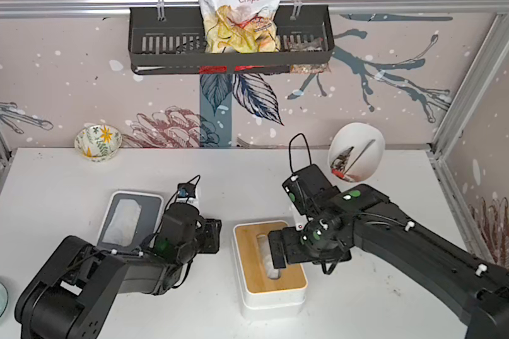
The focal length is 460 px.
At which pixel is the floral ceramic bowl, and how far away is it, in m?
(96, 142), 1.223 m
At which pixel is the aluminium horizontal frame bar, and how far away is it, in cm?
(397, 4), 96.1 cm
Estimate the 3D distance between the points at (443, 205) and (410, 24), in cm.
43.8
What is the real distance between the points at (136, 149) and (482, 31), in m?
0.88
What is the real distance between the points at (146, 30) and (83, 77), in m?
0.24
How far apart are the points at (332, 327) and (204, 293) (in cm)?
26.6
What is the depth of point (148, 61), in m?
0.93
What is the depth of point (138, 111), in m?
1.19
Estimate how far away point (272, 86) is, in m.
1.16
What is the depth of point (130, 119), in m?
1.22
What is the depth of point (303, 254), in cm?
78.1
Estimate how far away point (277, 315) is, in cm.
91.8
